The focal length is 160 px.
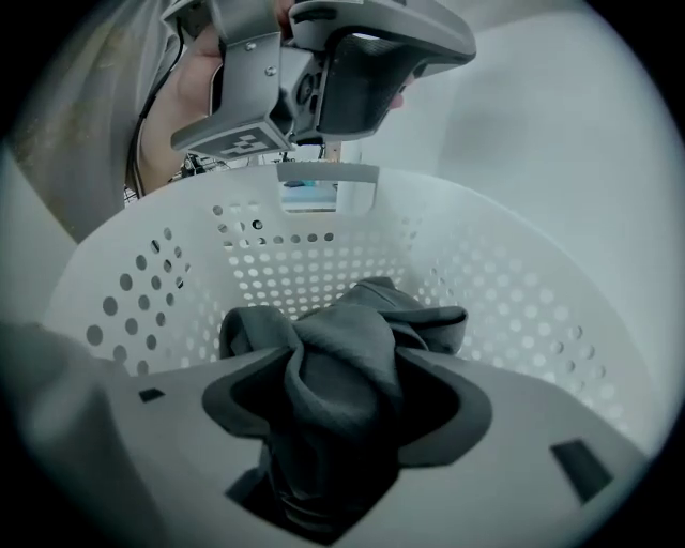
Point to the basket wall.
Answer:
[320, 257]

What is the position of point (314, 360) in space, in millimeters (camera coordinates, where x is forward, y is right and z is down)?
(94, -17, 55)

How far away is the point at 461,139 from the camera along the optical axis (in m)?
0.222

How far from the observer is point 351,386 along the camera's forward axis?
0.269 ft

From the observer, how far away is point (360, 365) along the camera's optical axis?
0.085 meters

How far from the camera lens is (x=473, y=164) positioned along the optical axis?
0.739 feet

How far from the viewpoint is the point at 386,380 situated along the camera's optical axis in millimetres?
80

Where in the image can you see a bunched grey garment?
(344, 344)

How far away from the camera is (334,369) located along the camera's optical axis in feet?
0.293

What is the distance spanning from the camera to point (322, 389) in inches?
3.13

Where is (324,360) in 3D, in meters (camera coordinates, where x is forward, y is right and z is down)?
(0.094, -0.010, 0.055)

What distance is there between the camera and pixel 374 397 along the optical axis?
80mm
